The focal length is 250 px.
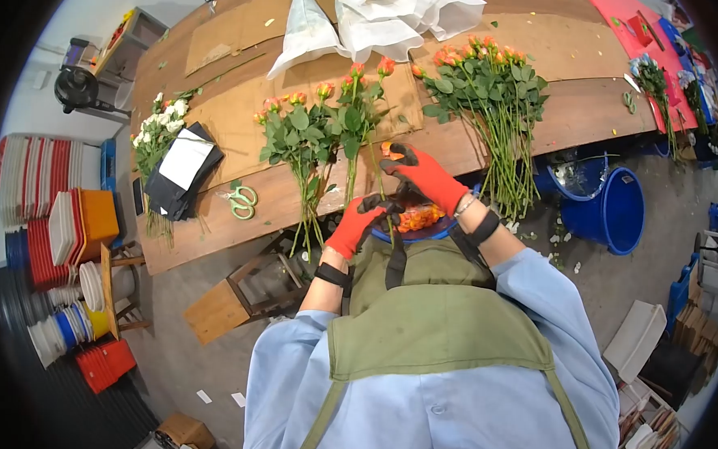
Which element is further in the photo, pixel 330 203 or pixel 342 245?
pixel 330 203

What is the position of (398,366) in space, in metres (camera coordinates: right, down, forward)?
(0.040, 0.149, 0.228)

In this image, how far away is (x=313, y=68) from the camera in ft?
2.036

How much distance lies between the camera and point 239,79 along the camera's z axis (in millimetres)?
647

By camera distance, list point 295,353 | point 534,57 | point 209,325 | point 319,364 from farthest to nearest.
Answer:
point 209,325 > point 534,57 > point 295,353 > point 319,364

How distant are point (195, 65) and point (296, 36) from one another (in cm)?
51.8

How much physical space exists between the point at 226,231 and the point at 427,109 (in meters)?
0.676

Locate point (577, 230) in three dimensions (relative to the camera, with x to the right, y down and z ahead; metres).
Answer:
(1.382, 0.034, 1.125)

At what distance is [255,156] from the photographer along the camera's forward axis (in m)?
0.656

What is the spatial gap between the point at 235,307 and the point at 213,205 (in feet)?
1.284

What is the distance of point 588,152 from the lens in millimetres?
773

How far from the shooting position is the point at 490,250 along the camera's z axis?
34.8cm

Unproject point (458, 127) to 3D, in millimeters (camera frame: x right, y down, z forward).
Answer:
(259, -255, 581)

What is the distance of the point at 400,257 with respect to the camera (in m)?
0.447

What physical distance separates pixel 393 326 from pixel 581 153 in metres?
1.269

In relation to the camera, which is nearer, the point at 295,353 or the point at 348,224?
the point at 295,353

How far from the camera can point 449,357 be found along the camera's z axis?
22.7cm

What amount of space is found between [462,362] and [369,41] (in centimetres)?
65.2

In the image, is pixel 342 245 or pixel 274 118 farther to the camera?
pixel 274 118

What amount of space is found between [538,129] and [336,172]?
602 millimetres

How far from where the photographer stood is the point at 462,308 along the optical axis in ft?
0.903

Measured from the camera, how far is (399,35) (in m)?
0.485

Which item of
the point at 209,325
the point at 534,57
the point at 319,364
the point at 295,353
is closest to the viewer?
the point at 319,364
